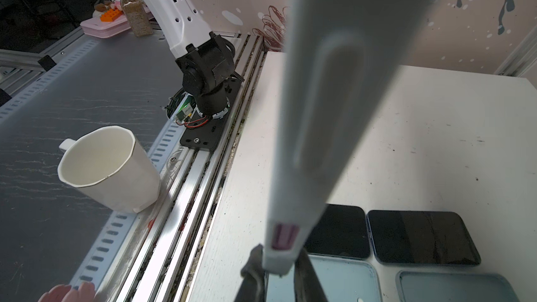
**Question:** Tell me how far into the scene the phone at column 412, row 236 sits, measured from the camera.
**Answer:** 0.320 metres

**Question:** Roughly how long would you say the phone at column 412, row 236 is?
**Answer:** 0.151 metres

